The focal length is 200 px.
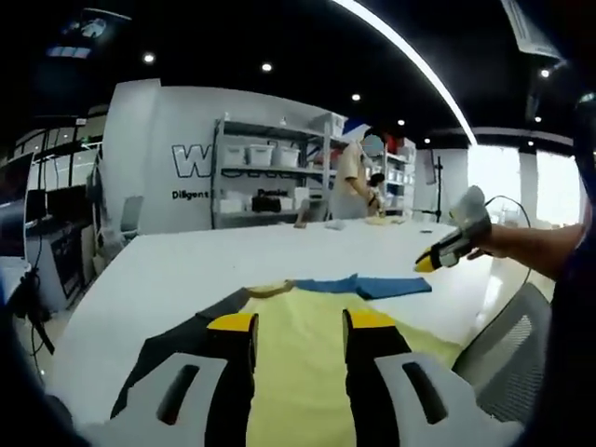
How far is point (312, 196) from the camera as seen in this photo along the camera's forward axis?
3036 millimetres

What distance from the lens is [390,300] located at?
1.340 ft

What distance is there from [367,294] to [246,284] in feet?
1.00

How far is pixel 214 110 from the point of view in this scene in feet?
7.59

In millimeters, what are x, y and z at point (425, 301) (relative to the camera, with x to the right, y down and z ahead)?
(297, 189, 383)

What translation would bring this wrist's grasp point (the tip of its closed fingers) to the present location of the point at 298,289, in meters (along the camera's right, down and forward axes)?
(-0.007, 0.110, 0.338)

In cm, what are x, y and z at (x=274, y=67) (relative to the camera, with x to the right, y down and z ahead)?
(-42.4, -235.2, 228.8)

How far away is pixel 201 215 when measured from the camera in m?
2.49

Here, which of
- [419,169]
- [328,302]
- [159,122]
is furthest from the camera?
[419,169]

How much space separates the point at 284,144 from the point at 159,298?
3.06 metres

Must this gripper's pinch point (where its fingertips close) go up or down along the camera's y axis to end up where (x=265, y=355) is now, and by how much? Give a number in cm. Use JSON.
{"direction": "down", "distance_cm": 15.1}

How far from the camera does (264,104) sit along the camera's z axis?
2.71 m

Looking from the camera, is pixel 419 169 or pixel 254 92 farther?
pixel 419 169

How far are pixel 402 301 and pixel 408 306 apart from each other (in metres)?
0.03

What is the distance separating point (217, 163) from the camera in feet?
6.31

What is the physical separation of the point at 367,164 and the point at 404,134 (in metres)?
4.26

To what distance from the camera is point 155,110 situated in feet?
5.86

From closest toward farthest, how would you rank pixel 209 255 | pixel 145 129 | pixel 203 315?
pixel 203 315
pixel 209 255
pixel 145 129

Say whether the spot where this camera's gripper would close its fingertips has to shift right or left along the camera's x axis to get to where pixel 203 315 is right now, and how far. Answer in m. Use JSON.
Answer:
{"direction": "left", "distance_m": 0.192}

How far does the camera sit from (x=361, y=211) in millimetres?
1782

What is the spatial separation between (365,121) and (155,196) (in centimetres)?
445.0

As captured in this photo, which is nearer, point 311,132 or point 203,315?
point 203,315

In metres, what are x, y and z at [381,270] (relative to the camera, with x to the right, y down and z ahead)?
(0.254, 0.153, 0.586)

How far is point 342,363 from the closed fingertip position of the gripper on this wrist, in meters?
0.20

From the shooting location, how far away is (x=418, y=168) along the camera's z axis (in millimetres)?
4833

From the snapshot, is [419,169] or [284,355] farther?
[419,169]

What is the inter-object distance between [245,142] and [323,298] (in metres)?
2.77
